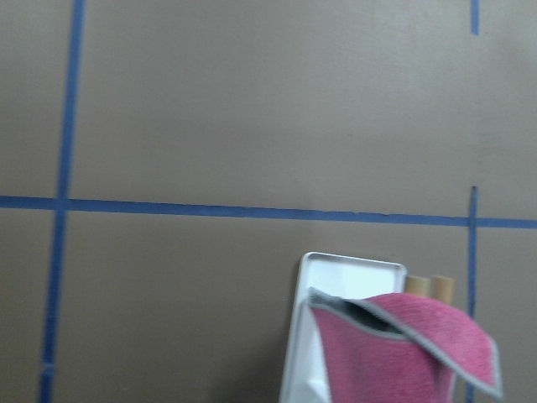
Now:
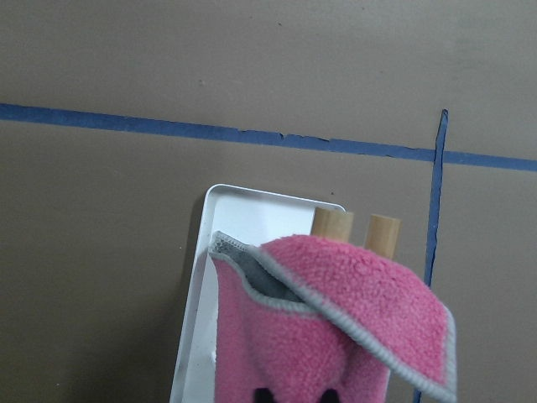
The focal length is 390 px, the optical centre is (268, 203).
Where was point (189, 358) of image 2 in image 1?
[293, 384]
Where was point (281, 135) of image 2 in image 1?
[354, 213]
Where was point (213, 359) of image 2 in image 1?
[310, 385]
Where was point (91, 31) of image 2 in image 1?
[224, 150]
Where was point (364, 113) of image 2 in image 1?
[413, 194]
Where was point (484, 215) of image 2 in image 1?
[512, 266]
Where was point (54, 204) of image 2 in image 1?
[200, 271]
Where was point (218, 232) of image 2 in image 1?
[311, 288]
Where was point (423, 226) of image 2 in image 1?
[463, 277]
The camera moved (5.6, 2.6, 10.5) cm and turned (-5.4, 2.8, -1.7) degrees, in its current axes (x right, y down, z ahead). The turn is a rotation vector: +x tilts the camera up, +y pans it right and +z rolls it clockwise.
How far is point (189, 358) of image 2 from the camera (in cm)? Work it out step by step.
In image 1: (293, 384)
Lens distortion: small
Without the rotation = (293, 384) rotated by (5.4, -2.8, 1.7) degrees = (269, 341)
Disparity in x = 269 - 189 = 80 px
Pixels from centre = 269 - 268 = 1 px
Depth = (focal length * move right - pixels from centre * move ahead) / disparity = (390 * 5.6 - 1 * 10.5) / 80 = (2184 - 10.5) / 80 = 2173.5 / 80 = 27.2 cm
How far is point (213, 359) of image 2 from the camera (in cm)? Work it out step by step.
In image 1: (310, 385)
Lens distortion: small
Without the rotation = (310, 385) rotated by (5.4, -2.8, 1.7) degrees = (285, 342)
Disparity in x = 285 - 213 = 72 px
Pixels from centre = 285 - 268 = 17 px
Depth = (focal length * move right - pixels from centre * move ahead) / disparity = (390 * 5.6 - 17 * 10.5) / 72 = (2184 - 178.5) / 72 = 2005.5 / 72 = 27.9 cm
